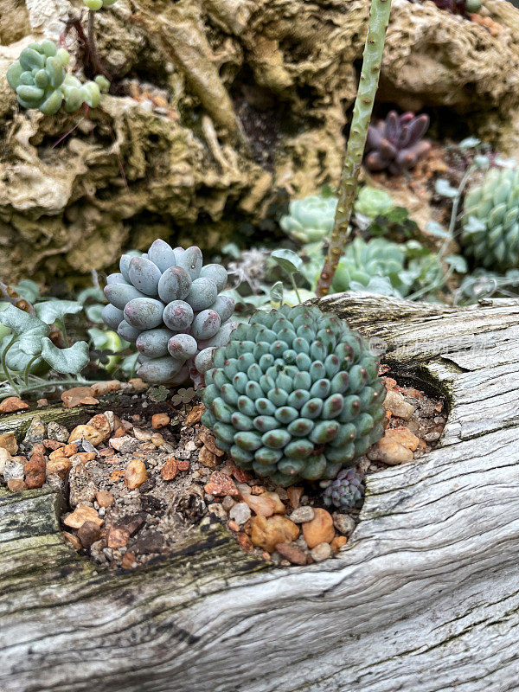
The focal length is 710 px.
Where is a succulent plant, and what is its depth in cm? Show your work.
Position in the image: (294, 395)
Edge pixels: (206, 388), (381, 404)
Span in the image = sqrt((381 - 206)**2 + (404 - 388)**2) = 176 px
True span ~ 7.6 cm
Depth = focal length * true span / span in the image = 710 * 7.6 / 176 = 30.7 cm
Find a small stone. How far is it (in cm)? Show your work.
Position in the image: (272, 531)
Edge pixels: (251, 533), (298, 529)
Span in the image = sqrt((298 - 251)**2 + (533 - 529)**2) = 47 px
True span ~ 2.0 cm
Depth = focal length * true span / span in the image = 710 * 2.0 / 47 = 30.2 cm
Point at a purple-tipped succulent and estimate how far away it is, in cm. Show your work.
Position in the image: (396, 143)
Edge pixels: (366, 166), (428, 118)
Span in the image = sqrt((428 - 366)**2 + (166 - 118)**2) = 78 px
True span ~ 6.8 cm
Depth = focal length * true span / span in the image = 710 * 6.8 / 78 = 61.9 cm
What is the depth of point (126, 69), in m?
0.487
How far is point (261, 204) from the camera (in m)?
0.579
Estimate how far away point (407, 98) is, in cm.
62.9
